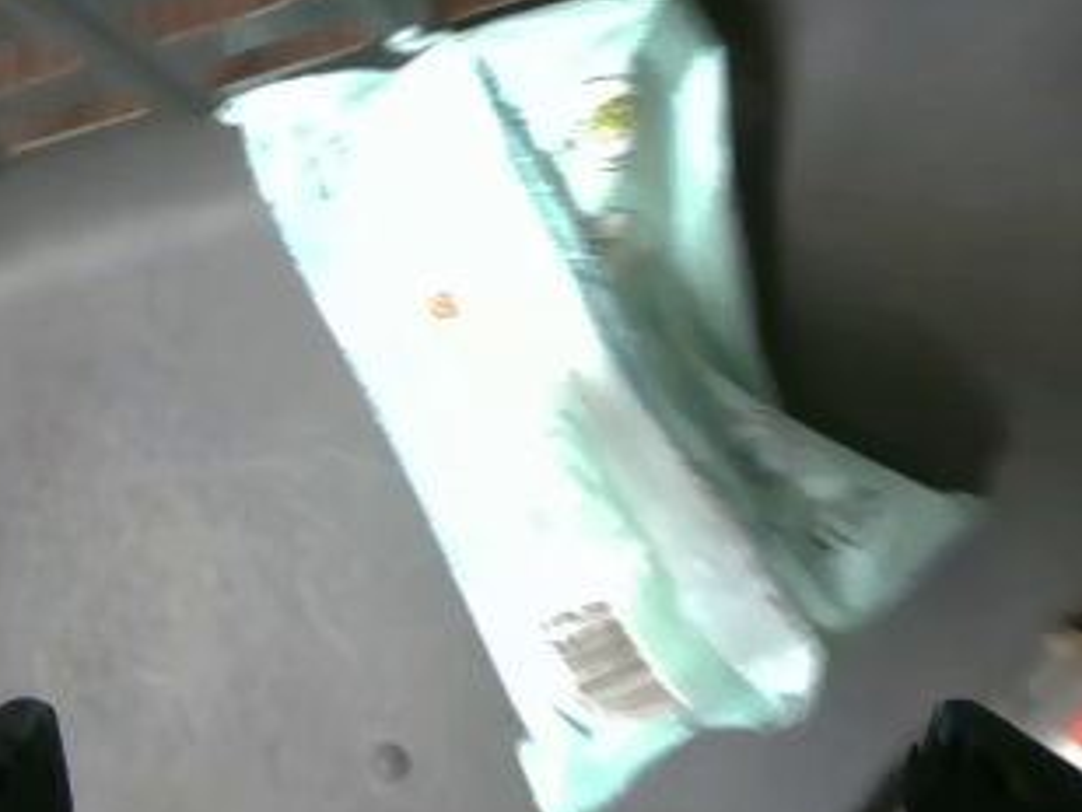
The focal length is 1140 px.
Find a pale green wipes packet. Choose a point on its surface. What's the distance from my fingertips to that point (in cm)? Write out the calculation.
Where the fingertips would meet: pixel (467, 771), depth ≈ 9.5 cm
Pale green wipes packet: pixel (495, 180), depth ≈ 15.8 cm
Forward = object depth − fingertip depth = 15.8 − 9.5 = 6.3 cm
Right of the fingertips ≈ 0.3 cm
Down from the fingertips ≈ -6.0 cm
Total distance = √(forward² + right² + down²) = √(6.3² + 0.3² + (-6.0)²) = 8.7 cm
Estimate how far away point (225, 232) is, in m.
0.20
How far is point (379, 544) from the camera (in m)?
0.20
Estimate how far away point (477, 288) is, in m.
0.16
